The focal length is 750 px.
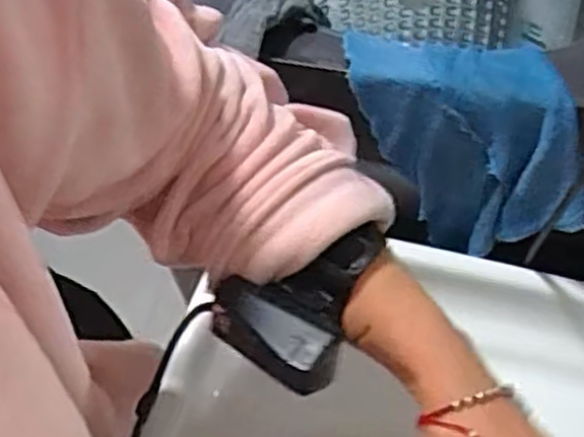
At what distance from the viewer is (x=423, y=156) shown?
0.555 metres

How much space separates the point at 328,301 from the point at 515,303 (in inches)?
9.38

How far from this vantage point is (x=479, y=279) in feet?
1.879

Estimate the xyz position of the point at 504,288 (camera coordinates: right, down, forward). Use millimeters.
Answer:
(165, 54, 567)

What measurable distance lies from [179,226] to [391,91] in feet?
0.637

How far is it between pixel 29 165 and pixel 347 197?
0.520ft

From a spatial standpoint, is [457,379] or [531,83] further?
[531,83]

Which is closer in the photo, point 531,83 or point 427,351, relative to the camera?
point 427,351

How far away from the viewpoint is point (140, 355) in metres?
0.510

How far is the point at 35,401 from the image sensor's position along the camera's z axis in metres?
0.321

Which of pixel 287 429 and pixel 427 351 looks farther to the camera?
pixel 287 429

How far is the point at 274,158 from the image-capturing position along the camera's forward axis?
39.0 cm

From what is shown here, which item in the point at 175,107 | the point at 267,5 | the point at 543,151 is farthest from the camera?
the point at 267,5

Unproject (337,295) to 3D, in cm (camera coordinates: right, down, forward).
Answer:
(2.5, 3.9, 38.6)

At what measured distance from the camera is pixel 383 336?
0.377 m

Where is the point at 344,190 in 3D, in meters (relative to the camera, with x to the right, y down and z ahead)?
(0.029, -0.015, 0.393)

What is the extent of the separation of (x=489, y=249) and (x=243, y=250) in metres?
0.256

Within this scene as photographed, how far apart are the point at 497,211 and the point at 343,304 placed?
0.707ft

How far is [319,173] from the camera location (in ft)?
1.287

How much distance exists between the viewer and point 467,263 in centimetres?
58.2

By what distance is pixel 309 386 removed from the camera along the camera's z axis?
1.194 feet

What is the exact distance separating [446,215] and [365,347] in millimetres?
219

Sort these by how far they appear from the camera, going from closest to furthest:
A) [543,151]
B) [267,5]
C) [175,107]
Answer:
1. [175,107]
2. [543,151]
3. [267,5]
